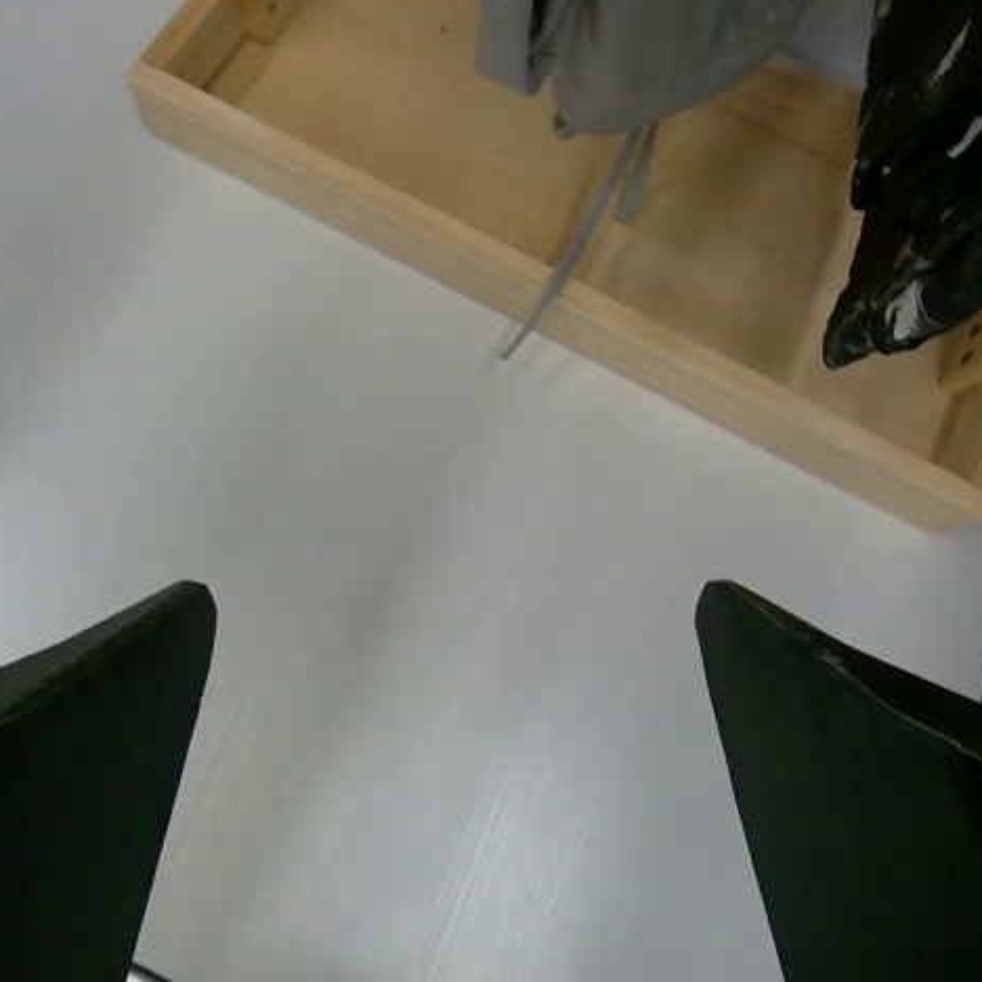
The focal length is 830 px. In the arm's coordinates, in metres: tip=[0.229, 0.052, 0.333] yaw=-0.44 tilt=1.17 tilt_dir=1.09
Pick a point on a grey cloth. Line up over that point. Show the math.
Grey cloth: pixel (634, 49)
Going straight down, the gripper lands at: (404, 691)
Offset right in the image ~ 0.085 m
Offset up in the image ~ 0.254 m
Image right, in the arm's axes = (cos(yaw), sin(yaw)) = (cos(-0.44), sin(-0.44)) = (0.905, -0.426)
Image up, in the arm's axes = (-sin(yaw), cos(yaw)) = (0.426, 0.905)
Move = offset right * image right + offset up * image up = 0.085 * (0.905, -0.426) + 0.254 * (0.426, 0.905) = (0.185, 0.194) m
Goal = tip + move = (0.229, 0.052) + (0.185, 0.194) = (0.414, 0.246) m
Distance to move = sqrt(0.185**2 + 0.194**2) = 0.268 m
Lined up to begin with (within 0.02 m)? 0.268 >= 0.02, so no
